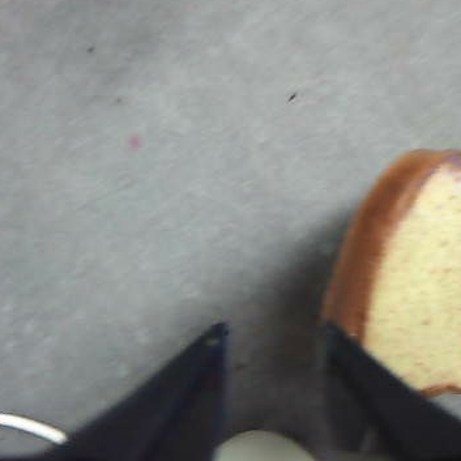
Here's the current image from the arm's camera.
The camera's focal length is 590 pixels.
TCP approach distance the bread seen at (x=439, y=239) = 11.6 cm.
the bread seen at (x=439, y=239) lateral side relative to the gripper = Right.
